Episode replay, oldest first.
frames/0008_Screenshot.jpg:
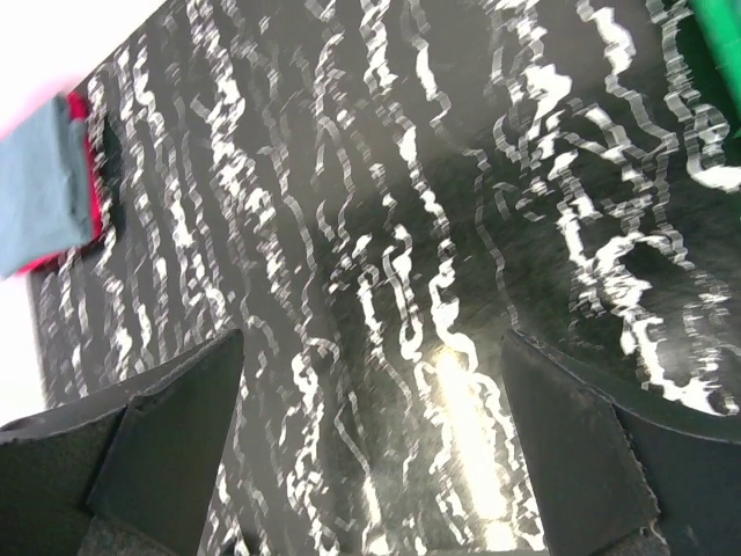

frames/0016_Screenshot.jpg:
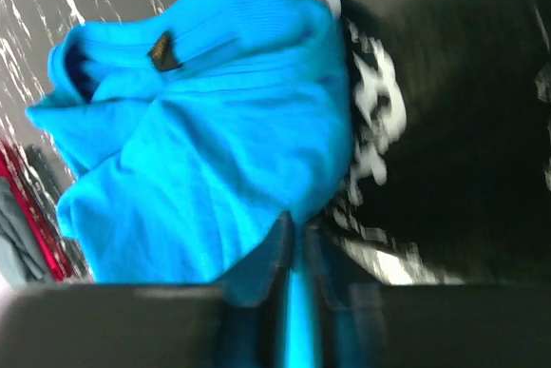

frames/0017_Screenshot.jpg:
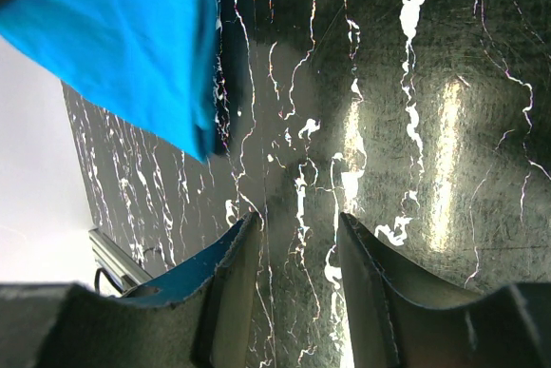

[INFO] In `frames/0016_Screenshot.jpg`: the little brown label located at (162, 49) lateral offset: left 5.8 centimetres
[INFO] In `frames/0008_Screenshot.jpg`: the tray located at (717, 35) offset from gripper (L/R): right 22.6 centimetres
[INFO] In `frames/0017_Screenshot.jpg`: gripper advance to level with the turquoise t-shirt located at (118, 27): 22.0 centimetres
